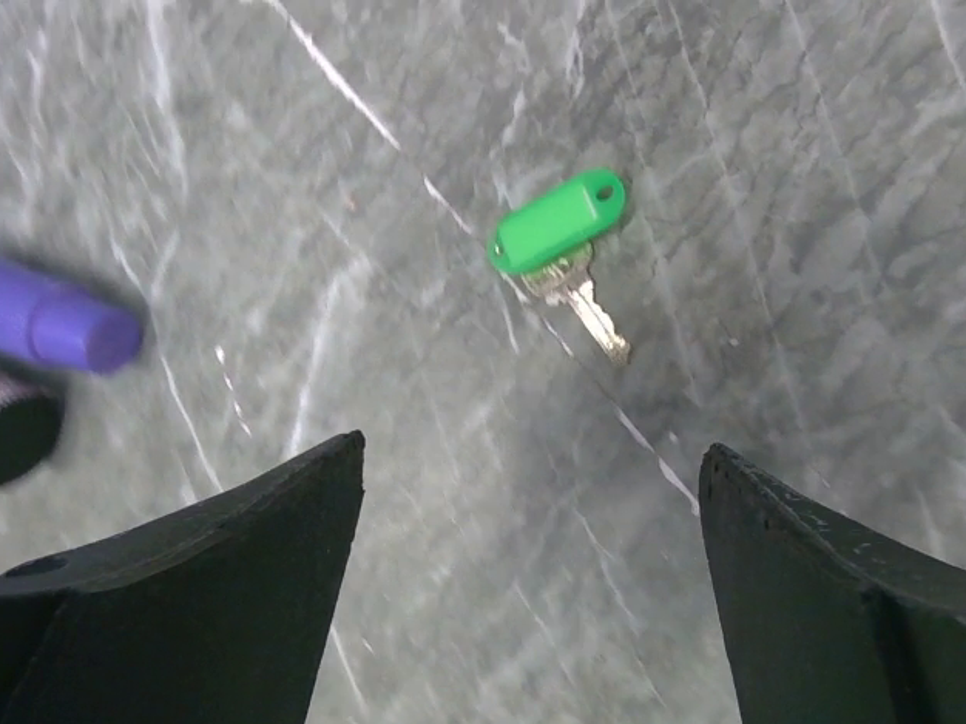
end effector approach distance the bright green oblong key located at x=574, y=212: 0.09 meters
the bright green oblong key located at x=574, y=212 lateral displacement from the jaws: right: 0.01 meters
